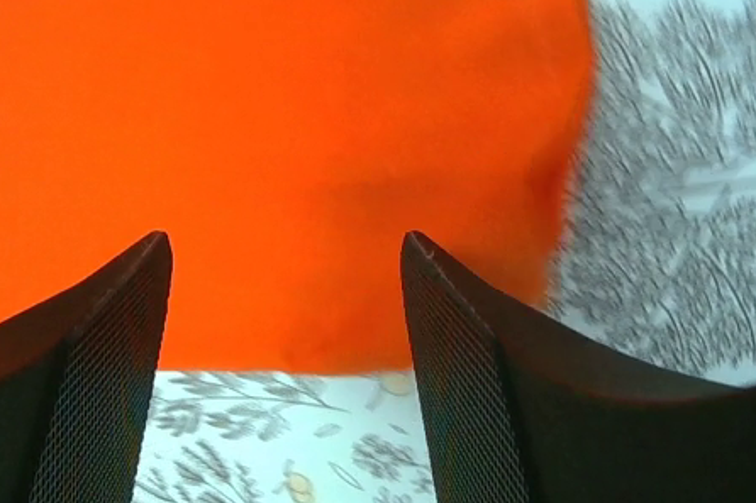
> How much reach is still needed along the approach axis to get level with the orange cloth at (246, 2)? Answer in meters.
0.096 meters.
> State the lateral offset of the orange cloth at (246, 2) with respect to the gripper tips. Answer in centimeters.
1.3 centimeters left.
